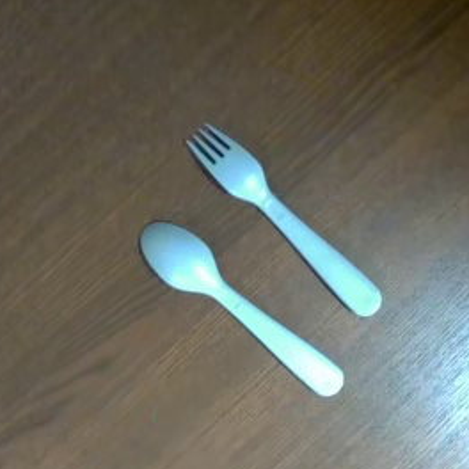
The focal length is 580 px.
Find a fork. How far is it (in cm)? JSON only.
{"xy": [222, 155], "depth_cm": 35.2}
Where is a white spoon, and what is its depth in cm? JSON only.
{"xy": [178, 254], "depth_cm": 35.3}
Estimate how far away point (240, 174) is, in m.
0.352
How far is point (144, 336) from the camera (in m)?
0.364
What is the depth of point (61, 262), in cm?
35.4
